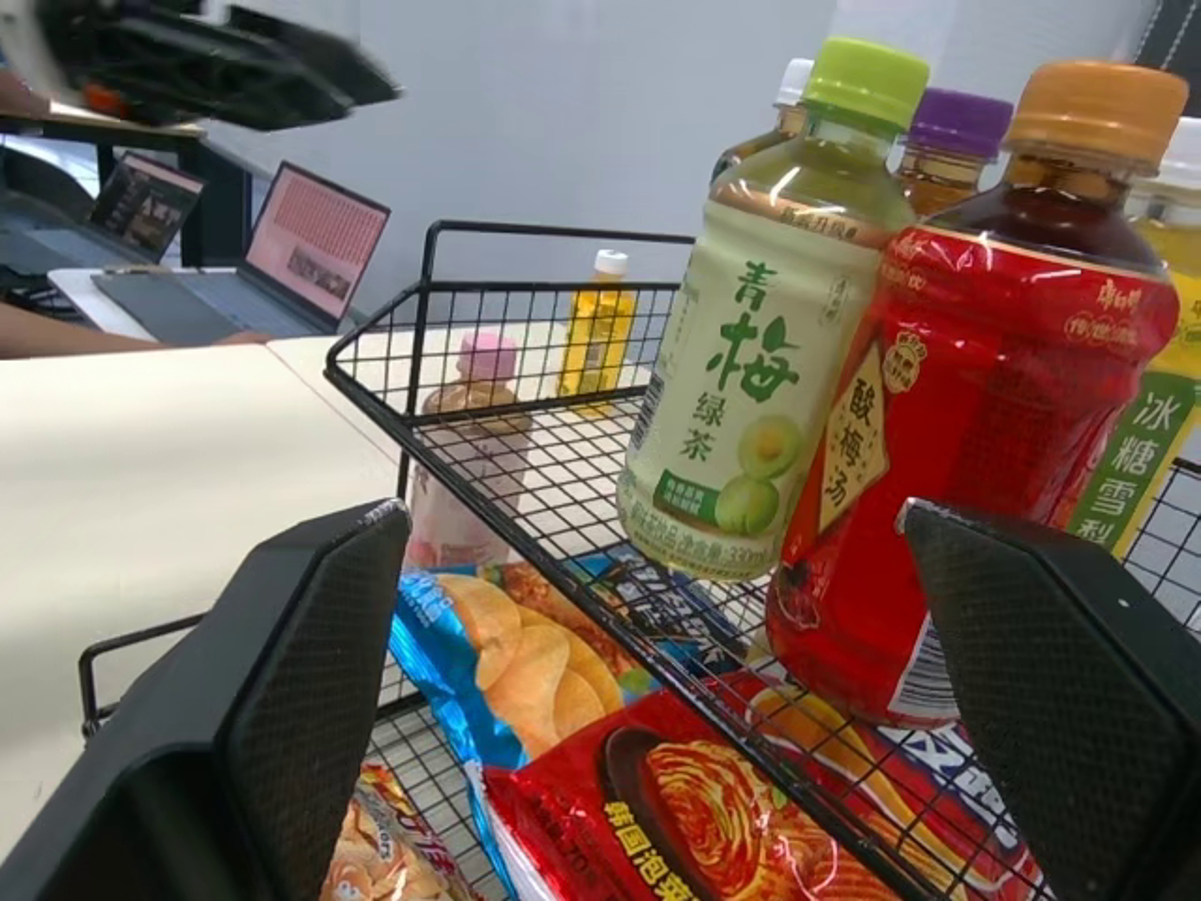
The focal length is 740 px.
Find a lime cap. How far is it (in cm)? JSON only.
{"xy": [869, 79], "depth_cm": 17.9}
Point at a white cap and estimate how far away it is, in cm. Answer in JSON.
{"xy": [610, 261], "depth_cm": 65.2}
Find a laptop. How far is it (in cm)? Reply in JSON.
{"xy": [293, 286], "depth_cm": 116.4}
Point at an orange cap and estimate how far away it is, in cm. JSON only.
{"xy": [1108, 107], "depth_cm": 14.2}
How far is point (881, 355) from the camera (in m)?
0.166
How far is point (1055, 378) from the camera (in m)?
0.144
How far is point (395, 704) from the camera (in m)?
0.343
